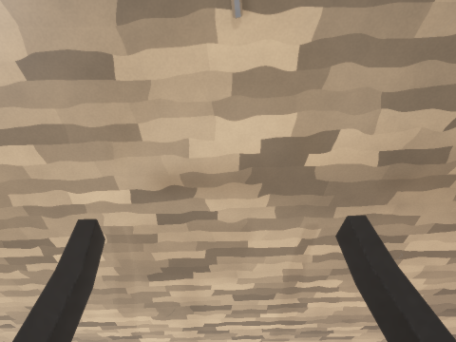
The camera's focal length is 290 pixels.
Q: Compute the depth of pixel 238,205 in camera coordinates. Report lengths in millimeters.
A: About 156 mm from the camera.
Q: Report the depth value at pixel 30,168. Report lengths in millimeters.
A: That's 127 mm.
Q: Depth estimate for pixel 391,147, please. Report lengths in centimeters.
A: The depth is 13.6 cm.
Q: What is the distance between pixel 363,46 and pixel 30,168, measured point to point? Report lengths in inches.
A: 5.7 in
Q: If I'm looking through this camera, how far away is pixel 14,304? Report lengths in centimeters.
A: Somewhere near 22.2 cm.
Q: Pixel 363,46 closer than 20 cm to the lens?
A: Yes
